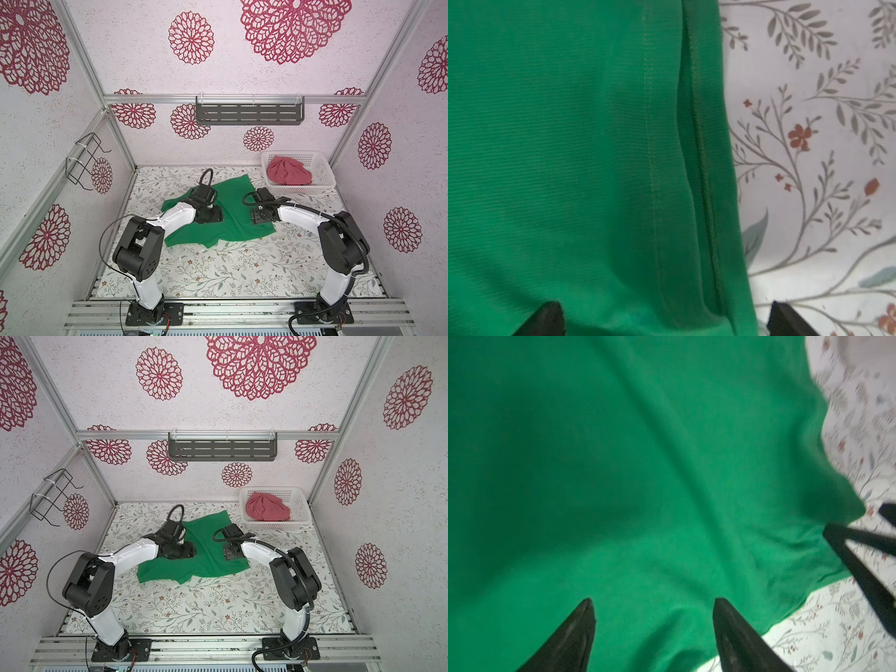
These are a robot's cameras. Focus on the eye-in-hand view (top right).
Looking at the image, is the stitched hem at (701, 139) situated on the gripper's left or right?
right

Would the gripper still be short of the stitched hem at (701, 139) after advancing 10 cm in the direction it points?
no

